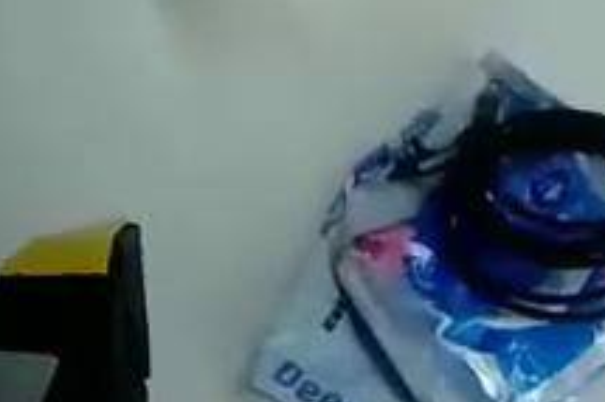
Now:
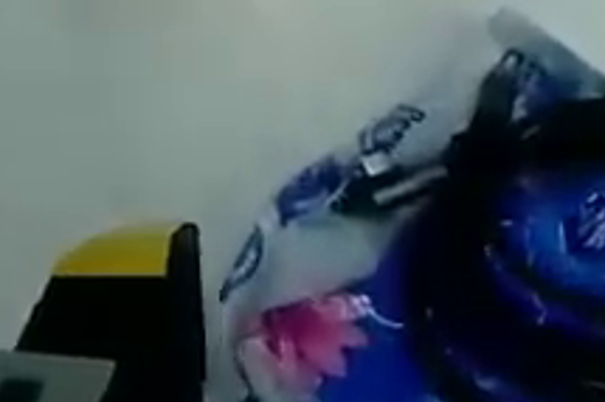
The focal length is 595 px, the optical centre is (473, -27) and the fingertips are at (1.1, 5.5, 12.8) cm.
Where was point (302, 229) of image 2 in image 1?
[367, 190]
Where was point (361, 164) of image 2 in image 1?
[405, 148]
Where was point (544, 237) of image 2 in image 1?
[517, 192]
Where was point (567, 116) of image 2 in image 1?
[529, 121]
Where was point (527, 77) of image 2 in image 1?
[505, 96]
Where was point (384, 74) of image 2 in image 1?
[410, 91]
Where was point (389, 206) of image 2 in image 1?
[425, 174]
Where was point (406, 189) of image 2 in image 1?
[434, 163]
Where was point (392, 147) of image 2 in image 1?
[423, 138]
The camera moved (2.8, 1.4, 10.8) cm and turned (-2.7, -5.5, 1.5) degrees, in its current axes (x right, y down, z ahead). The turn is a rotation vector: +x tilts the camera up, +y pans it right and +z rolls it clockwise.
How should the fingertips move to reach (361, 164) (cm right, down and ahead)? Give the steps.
Match in image 1: (405, 148)
Lens distortion: small
With the camera's turn undone = (405, 148) rotated by (2.7, 5.5, -1.5) degrees = (467, 118)
Parallax in x = 467 - 361 = 106 px
Pixels from centre = 467 - 473 = -6 px
Depth = (focal length * move right - pixels from centre * move ahead) / parallax = (595 * 2.8 - (-6) * 10.8) / 106 = (1666 - (-64.8)) / 106 = 1730.8 / 106 = 16.3 cm
Right of the camera ~ -3.2 cm
Down from the camera ~ 5.5 cm
From the fingertips = (right, down, depth) - fingertips = (-3.2, 5.5, 16.3) - (1.1, 5.5, 12.8) = (-4.3, 0.0, 3.5) cm
Would closing now pinch that exact spot? no
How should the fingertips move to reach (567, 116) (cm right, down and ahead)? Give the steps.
Match in image 1: (529, 121)
Lens distortion: too large to triangulate
Estimated depth ~ 17.2 cm
Right of the camera ~ 2.8 cm
Down from the camera ~ 4.3 cm
From the fingertips = (right, down, depth) - fingertips = (2.8, 4.3, 17.2) - (1.1, 5.5, 12.8) = (1.7, -1.2, 4.4) cm
Would closing now pinch that exact spot? no
